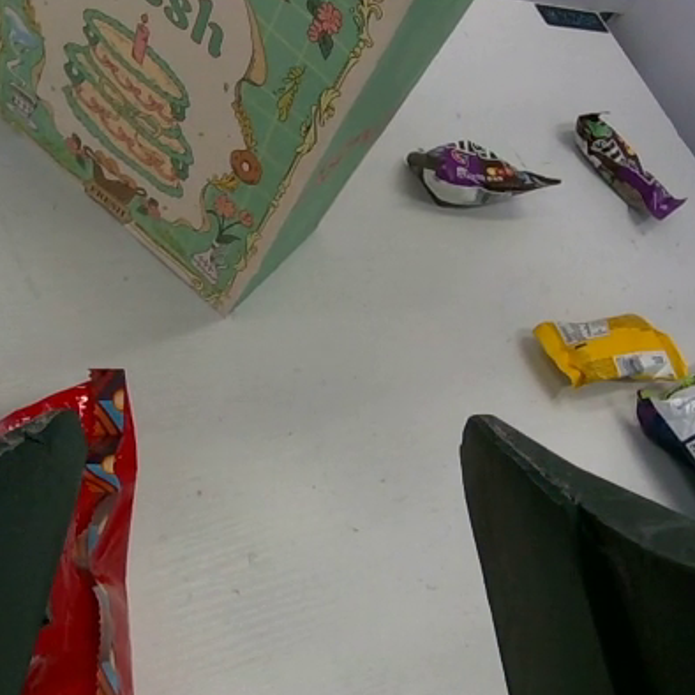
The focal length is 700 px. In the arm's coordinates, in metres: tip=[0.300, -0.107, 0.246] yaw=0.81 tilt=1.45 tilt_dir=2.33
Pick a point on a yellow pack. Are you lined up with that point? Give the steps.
Yellow pack: pixel (614, 348)
Spot straight below the gripper: (121, 597)
Error right in the image: about 0.340 m
Error up in the image: about 0.211 m
Image right, in the arm's axes = (cos(yaw), sin(yaw)) = (cos(0.81), sin(0.81)) = (0.689, 0.724)
Image up, in the arm's axes = (-sin(yaw), cos(yaw)) = (-0.724, 0.689)
Move = error right * image right + error up * image up = 0.340 * (0.689, 0.724) + 0.211 * (-0.724, 0.689) = (0.081, 0.392) m
Target = tip + move = (0.300, -0.107) + (0.081, 0.392) = (0.381, 0.285) m
Length of the move = sqrt(0.081^2 + 0.392^2) = 0.400 m
Lined up (within 0.02 m)? 0.400 >= 0.02, so no
